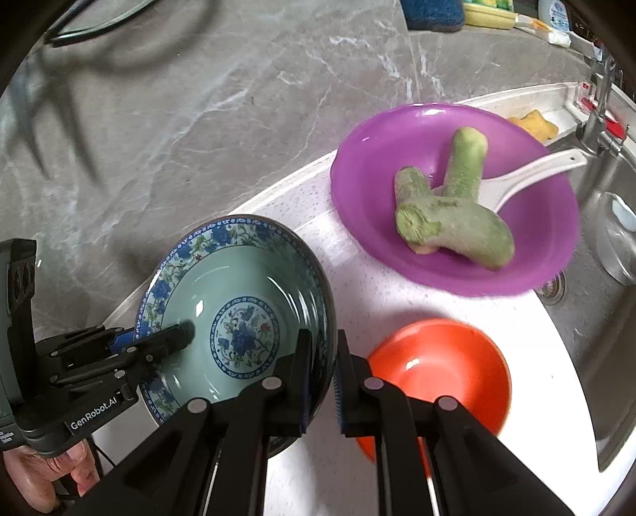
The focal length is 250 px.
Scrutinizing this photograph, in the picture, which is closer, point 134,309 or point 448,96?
point 448,96

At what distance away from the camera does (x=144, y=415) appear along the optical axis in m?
0.243

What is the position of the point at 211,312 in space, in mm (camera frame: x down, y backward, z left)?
(26, -158, 76)

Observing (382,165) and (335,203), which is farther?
(382,165)

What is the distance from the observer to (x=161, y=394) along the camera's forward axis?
12.5 centimetres

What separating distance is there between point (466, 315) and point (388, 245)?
9.7 centimetres

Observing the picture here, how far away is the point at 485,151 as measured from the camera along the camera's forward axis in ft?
0.550

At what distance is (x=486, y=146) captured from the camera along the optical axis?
0.166 metres

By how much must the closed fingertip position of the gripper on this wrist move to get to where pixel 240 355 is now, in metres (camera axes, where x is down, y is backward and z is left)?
(0.017, -0.021, 0.054)

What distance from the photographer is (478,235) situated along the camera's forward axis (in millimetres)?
135

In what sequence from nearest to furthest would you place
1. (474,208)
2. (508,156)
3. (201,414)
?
(201,414) < (474,208) < (508,156)

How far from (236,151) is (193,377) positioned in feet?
0.610

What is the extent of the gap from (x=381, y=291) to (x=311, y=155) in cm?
14.7

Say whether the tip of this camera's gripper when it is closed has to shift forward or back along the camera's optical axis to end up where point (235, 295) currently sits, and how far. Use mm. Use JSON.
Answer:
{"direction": "forward", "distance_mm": 27}

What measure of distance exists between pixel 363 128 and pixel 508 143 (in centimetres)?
15.1

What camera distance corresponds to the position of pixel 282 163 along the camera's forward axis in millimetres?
215

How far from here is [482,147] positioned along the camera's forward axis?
6.52 inches

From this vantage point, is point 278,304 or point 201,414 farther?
point 278,304

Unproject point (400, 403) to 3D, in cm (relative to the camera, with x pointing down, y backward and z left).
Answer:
(3.8, -6.3, -2.5)

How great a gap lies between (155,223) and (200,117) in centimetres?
11.6

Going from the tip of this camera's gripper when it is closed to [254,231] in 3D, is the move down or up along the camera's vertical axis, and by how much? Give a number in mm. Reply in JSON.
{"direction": "up", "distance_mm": 63}

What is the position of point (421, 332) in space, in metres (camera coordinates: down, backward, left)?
(0.037, -0.147, -0.067)

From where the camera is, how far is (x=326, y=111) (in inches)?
7.25

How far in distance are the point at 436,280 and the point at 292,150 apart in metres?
0.172

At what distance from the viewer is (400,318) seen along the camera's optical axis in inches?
7.75

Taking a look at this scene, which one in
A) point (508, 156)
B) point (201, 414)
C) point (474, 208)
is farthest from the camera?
point (508, 156)

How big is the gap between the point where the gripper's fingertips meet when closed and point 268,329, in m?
0.038
